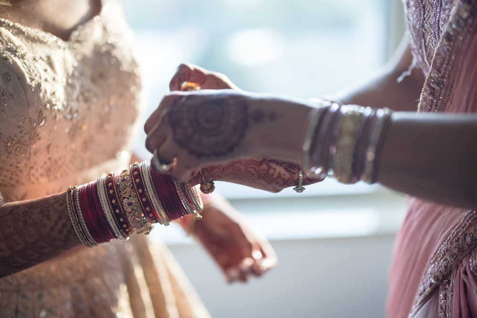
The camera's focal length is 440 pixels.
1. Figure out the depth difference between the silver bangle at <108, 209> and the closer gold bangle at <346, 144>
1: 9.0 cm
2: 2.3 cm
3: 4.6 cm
1
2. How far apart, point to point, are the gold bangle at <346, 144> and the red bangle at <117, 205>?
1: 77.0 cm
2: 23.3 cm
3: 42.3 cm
2
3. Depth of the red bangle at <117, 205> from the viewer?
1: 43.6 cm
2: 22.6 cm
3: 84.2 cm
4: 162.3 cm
1
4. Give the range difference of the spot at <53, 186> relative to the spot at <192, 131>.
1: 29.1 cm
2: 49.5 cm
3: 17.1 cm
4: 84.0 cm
3
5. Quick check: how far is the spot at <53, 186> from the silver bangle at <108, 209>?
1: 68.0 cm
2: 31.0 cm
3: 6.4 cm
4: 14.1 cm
4
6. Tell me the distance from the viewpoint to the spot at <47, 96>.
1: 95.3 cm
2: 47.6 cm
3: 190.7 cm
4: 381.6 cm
2
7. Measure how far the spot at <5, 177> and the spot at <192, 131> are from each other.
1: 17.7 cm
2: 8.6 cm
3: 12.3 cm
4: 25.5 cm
4
